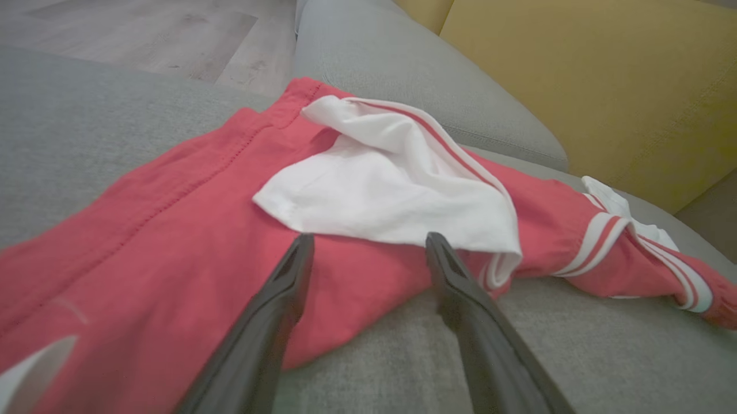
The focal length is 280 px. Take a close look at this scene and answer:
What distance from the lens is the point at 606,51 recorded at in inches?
23.12

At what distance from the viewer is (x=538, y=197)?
0.500 feet

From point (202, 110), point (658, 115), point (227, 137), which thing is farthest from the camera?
point (658, 115)

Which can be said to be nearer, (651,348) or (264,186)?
(264,186)

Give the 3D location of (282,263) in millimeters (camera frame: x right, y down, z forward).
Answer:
(-28, 13, 89)

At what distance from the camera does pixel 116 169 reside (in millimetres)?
126

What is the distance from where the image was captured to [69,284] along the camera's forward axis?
0.085 metres

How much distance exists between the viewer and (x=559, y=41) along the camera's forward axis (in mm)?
700

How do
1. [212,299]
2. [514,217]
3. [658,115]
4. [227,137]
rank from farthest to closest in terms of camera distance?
[658,115] → [227,137] → [514,217] → [212,299]

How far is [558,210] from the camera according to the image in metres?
0.149

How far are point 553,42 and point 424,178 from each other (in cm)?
86.6

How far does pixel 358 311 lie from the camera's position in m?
0.104

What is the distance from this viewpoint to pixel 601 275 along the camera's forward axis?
0.523 ft

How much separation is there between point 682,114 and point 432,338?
68.6 cm

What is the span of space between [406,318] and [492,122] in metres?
0.510

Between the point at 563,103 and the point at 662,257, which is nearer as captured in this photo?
the point at 662,257

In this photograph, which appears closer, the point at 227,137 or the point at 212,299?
the point at 212,299

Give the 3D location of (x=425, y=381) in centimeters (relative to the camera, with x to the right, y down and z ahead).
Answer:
(2.1, 6.1, 10.5)

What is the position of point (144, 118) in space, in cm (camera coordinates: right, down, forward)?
(-13.4, -6.1, 16.2)

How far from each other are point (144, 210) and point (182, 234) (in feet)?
0.077

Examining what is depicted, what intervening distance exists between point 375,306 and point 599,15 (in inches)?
35.03

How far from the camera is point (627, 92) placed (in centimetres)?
54.3

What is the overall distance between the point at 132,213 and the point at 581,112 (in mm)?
814
